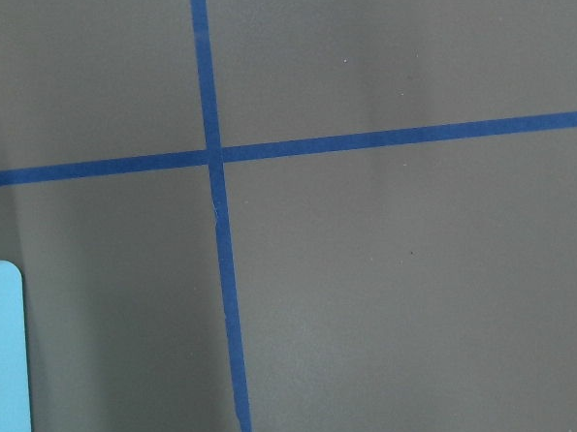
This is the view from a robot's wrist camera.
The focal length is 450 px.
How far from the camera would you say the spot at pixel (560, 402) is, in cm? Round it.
about 32 centimetres

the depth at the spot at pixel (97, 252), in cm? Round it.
about 31 centimetres

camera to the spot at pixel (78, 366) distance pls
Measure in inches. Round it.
about 13 inches

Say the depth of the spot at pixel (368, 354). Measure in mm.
about 317 millimetres

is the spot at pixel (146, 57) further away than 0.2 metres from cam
yes

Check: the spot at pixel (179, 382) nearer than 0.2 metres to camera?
no

